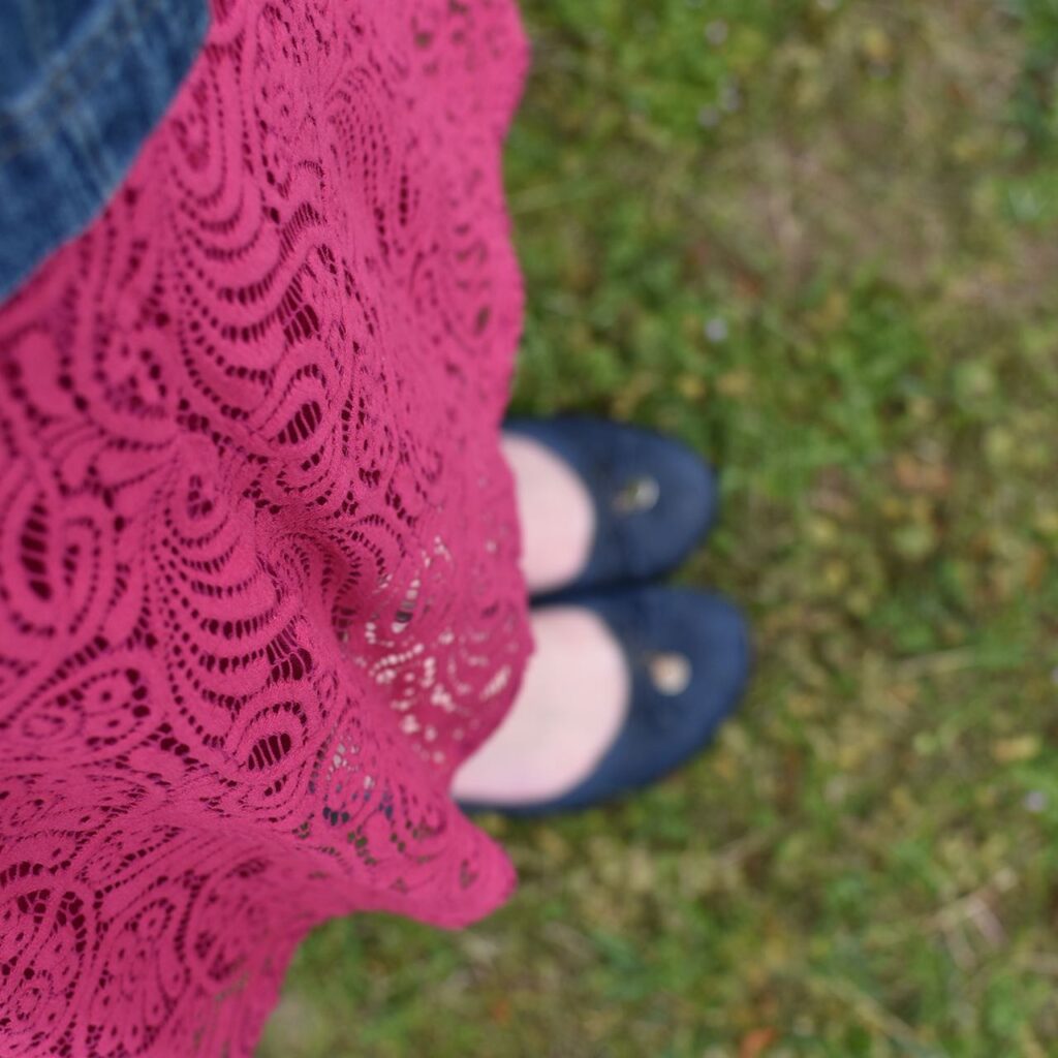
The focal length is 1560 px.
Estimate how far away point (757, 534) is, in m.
0.614
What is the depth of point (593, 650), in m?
0.597
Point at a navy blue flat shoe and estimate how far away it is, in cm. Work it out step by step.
Position in the image: (662, 689)
Edges: (576, 809), (719, 598)
Size in the image = √((719 − 576)² + (809 − 598)²) = 255 px
Real size ≈ 9.8 cm
Distance = focal length × real size / size in the image = 1560 × 9.8 / 255 = 60.0 cm
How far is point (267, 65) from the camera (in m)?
0.332
